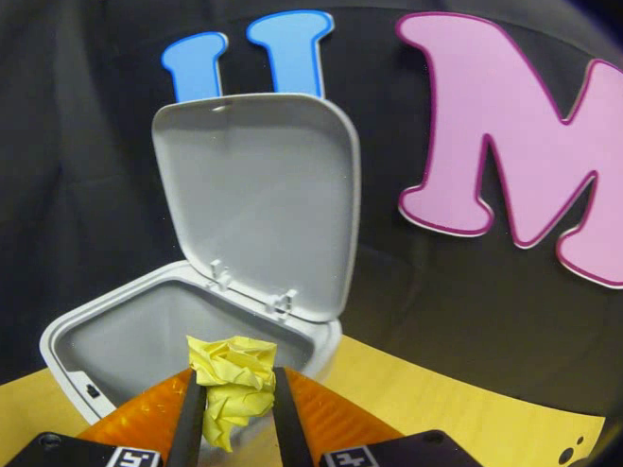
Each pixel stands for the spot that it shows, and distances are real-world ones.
As the crow flies, pixel column 336, row 276 to pixel column 156, row 96 is 0.511 m.
The camera is separated from pixel column 188, row 308 by 0.311 m.
Along the camera's viewing axis, pixel column 108, row 451 is 0.046 m out.
In the real scene, pixel column 108, row 451 and pixel column 60, row 233 are separated by 0.863 m, point to point.
Measured in 3D, the distance from pixel column 188, row 308 to pixel column 84, row 307 is 0.130 m.
From where the picture was taken, pixel column 60, row 233 is about 0.622 m away.
